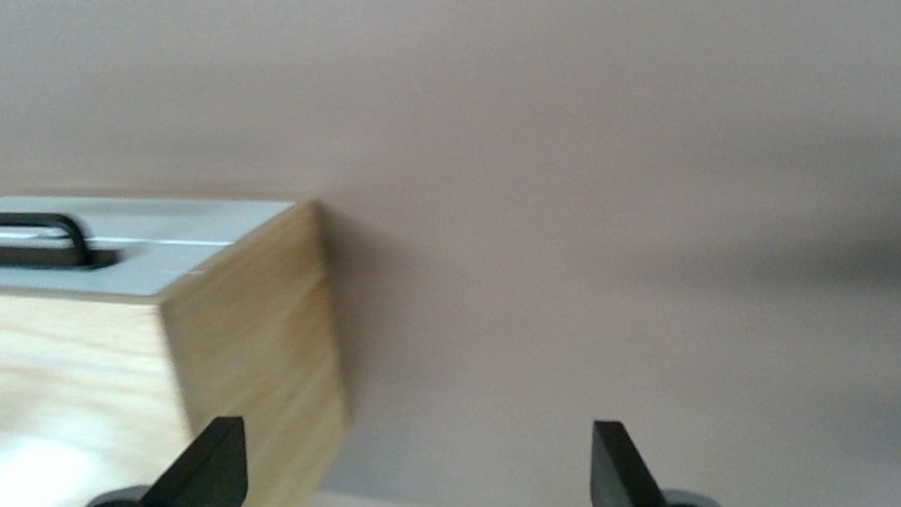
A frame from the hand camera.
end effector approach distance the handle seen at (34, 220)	25 centimeters
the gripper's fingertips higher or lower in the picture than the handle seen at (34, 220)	lower
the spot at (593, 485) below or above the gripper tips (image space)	below
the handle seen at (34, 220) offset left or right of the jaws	left: 28 centimeters
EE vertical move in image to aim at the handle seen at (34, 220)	up
